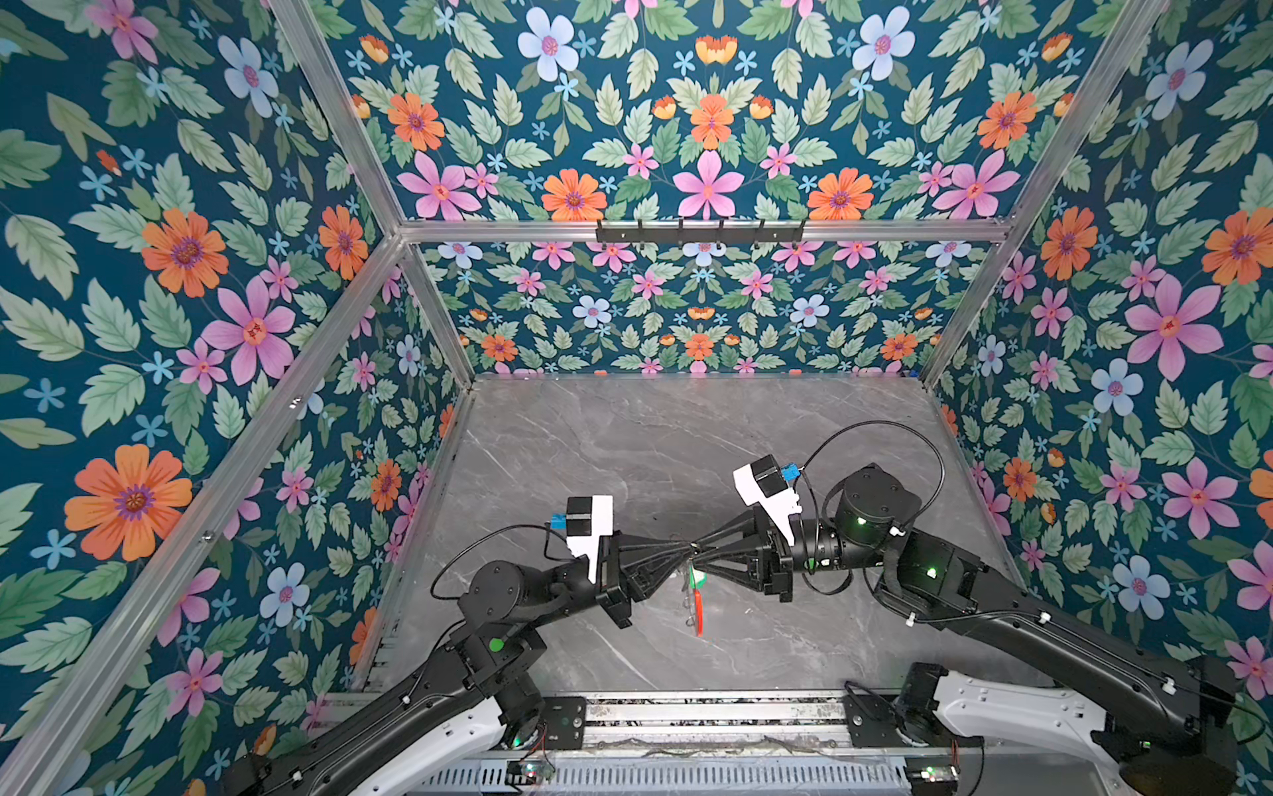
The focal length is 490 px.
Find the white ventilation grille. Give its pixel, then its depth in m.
(817, 776), 0.716 m
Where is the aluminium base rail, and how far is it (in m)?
(656, 724), 0.769 m
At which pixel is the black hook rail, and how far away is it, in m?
(762, 235), 0.932 m
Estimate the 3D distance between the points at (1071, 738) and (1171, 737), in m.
0.108
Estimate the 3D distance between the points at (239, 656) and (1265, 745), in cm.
126.3
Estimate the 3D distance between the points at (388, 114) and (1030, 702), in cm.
123.1
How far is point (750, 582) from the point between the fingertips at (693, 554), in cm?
6.9
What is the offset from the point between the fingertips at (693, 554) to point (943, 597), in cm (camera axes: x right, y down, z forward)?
23.6, 2.0, -7.9
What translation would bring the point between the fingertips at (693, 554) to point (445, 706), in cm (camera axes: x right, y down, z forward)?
-25.1, 13.7, -5.5
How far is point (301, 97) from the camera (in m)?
0.731
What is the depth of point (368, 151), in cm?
83.8
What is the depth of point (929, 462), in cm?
107.6
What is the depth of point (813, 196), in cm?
91.6
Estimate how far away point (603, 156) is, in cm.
84.9
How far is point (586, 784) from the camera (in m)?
0.711
